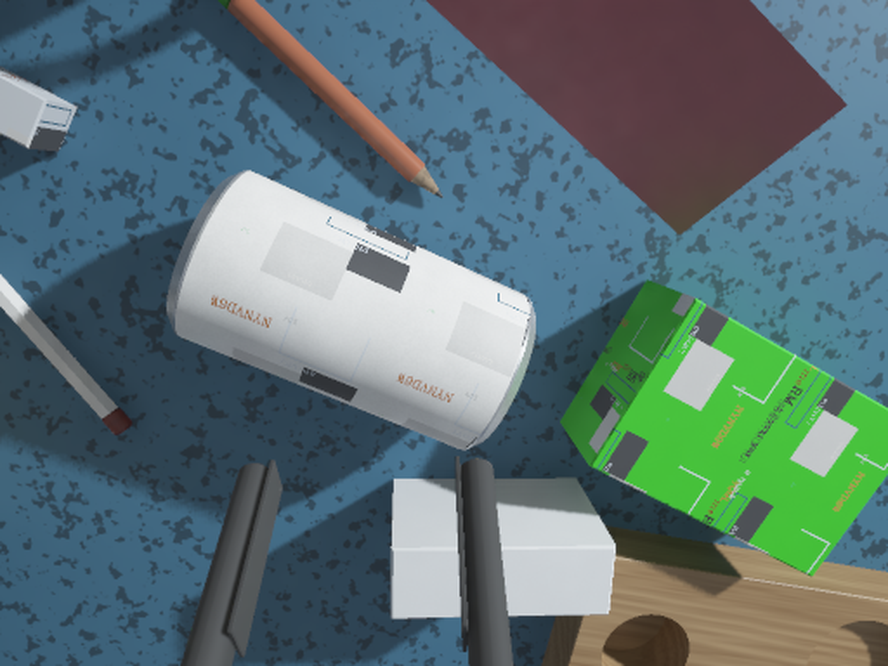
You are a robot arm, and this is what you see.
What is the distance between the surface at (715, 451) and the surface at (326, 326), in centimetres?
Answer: about 15.9 cm
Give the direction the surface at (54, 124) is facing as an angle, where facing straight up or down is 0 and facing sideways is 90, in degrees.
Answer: about 90 degrees
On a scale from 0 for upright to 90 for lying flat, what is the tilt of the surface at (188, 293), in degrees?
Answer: about 74 degrees
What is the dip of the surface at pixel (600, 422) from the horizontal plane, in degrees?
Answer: about 90 degrees
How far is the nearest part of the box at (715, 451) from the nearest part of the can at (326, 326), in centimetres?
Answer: about 4.5 cm
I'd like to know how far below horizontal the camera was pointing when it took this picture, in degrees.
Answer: about 76 degrees
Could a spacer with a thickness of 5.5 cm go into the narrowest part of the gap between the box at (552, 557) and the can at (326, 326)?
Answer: no
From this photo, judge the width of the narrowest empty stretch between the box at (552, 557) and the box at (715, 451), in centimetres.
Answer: about 2.1 cm
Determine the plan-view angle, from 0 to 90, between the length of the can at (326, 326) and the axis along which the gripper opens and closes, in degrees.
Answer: about 26 degrees
